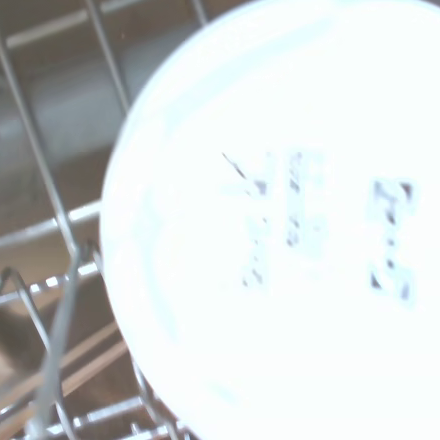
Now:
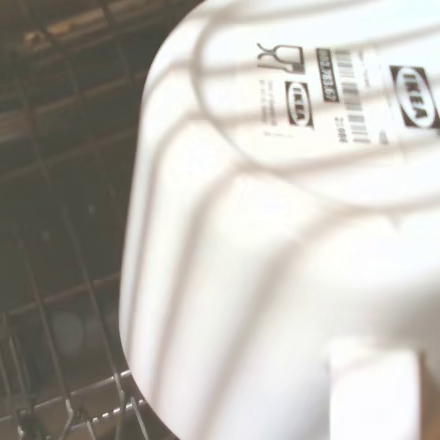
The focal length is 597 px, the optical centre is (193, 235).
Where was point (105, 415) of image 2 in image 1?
[51, 281]
